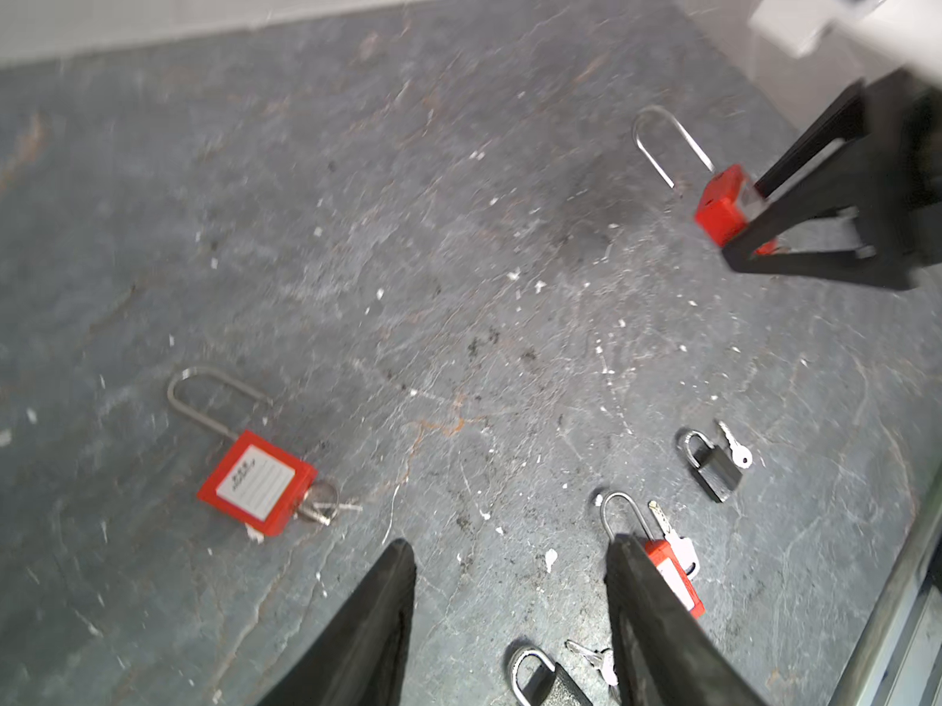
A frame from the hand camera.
Euclidean distance, fingertips → the small silver key at (x=740, y=454)? -> 12.2 inches
how far till the fingertips are even with the lock at (x=554, y=687) -> 2.5 inches
Please say if the lock at (x=554, y=687) is on the left or right of the tool. -> right
